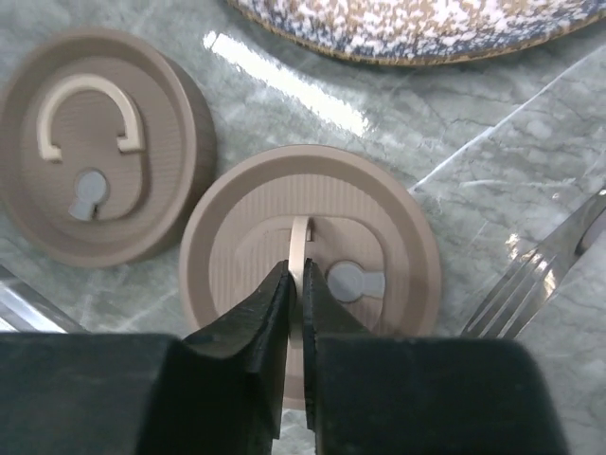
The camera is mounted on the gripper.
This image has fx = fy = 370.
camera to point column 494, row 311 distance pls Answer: The camera is 165 mm from point column 494, row 311.
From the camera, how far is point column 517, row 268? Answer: Maybe 163 mm.
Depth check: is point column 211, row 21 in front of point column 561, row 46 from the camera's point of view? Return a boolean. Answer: false
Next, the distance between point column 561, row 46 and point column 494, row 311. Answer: Roughly 117 mm.
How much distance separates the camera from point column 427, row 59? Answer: 144 mm from the camera.
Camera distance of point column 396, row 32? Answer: I'd say 154 mm.
